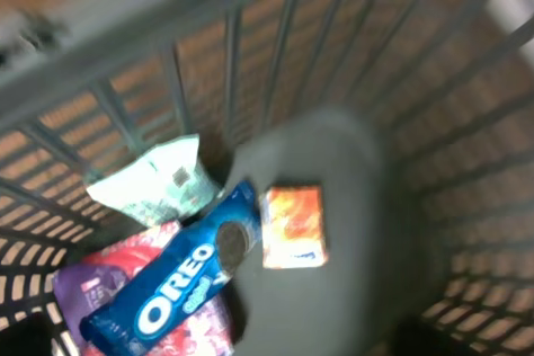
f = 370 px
Which of the pale green packet seen at (x=161, y=189) and the small orange packet seen at (x=293, y=236) is closer to the fingertips? -> the pale green packet
In which direction and by how much should the end effector translate sideways to align with the Oreo pack? -> left by 1.1 inches
